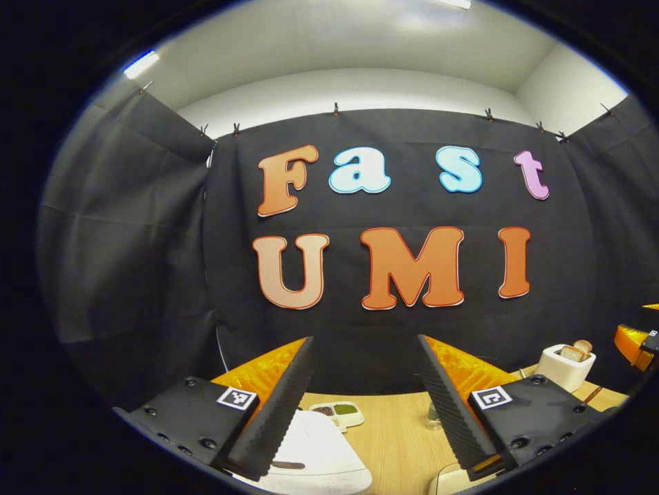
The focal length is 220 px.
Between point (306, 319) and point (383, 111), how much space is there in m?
1.034

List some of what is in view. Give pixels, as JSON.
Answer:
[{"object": "smooth white cooker", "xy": [315, 454]}, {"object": "toaster", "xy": [563, 366]}]

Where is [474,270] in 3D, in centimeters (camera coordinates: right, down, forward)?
(47.4, 8.6, 60.4)

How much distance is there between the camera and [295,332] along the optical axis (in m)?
0.795

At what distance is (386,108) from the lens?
30.47 inches

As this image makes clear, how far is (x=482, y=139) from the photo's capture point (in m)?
0.635

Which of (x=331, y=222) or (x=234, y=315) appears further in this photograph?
(x=234, y=315)

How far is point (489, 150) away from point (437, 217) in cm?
42.6

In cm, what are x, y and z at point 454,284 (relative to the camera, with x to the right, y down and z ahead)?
(39.9, 13.9, 61.7)

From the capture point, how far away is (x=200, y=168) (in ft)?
3.086

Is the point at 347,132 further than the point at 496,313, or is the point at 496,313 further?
the point at 347,132

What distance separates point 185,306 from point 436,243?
1027 millimetres

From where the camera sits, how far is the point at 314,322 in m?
0.767

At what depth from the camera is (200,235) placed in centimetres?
93.4

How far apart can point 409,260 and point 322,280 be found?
1.006 ft

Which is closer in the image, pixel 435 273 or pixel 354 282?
pixel 435 273

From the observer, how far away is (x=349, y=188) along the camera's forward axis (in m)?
0.763

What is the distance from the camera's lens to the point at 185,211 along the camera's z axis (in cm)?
83.3
